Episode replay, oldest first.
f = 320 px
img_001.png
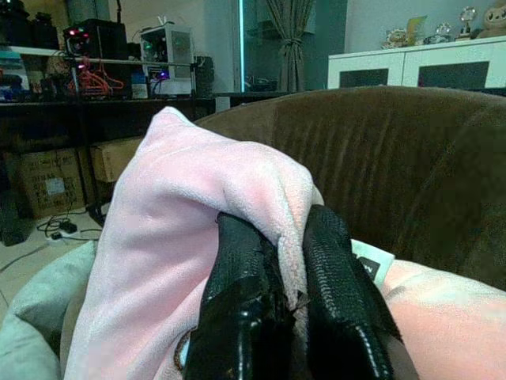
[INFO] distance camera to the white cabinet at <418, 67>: 133.7 centimetres
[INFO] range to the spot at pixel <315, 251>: 6.7 centimetres
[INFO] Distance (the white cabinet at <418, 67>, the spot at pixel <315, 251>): 152.9 centimetres
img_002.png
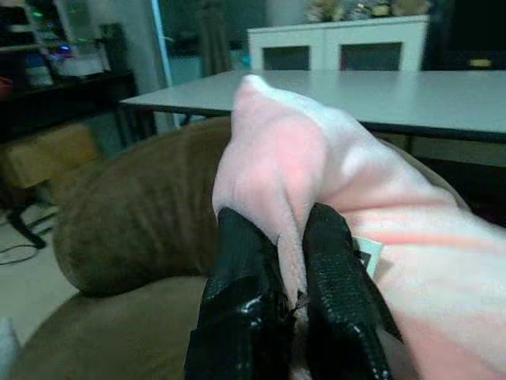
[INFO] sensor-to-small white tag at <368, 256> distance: 9.2 centimetres
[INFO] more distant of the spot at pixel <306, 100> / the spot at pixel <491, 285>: The spot at pixel <306, 100>
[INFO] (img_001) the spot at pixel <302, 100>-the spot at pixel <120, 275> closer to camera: The spot at pixel <120, 275>
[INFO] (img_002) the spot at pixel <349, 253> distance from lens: 6.4 centimetres
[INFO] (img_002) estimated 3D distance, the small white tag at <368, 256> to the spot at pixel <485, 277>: 3.3 centimetres
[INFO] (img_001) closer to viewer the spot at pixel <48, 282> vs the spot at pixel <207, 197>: The spot at pixel <207, 197>
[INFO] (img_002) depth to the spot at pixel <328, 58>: 132.2 centimetres
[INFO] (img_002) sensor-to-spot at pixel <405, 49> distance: 117.9 centimetres
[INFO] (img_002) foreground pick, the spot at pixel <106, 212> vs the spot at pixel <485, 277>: The spot at pixel <485, 277>
